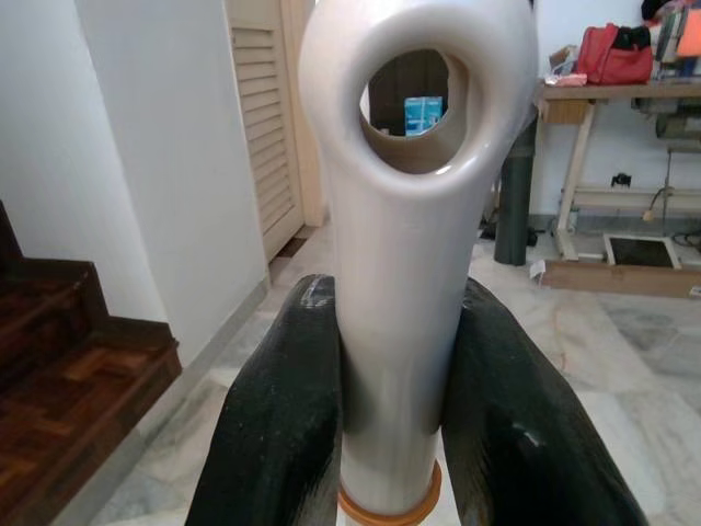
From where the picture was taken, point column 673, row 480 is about 931 mm away.
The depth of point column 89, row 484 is 888 mm.
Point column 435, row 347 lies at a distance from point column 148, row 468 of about 1145 mm.
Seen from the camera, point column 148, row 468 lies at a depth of 1004 mm.
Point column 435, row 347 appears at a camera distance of 71 mm.
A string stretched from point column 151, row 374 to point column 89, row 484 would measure 250 mm.
